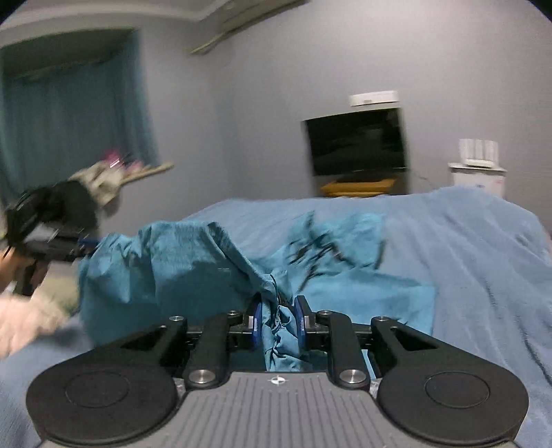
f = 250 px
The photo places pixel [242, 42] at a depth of 2.10 m.
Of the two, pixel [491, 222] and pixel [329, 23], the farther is pixel [329, 23].
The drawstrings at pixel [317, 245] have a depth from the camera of 0.75 m.
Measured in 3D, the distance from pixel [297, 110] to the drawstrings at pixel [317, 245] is 1.84 m.
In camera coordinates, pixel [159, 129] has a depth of 2.17 m.
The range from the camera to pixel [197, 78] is 2.35 m.
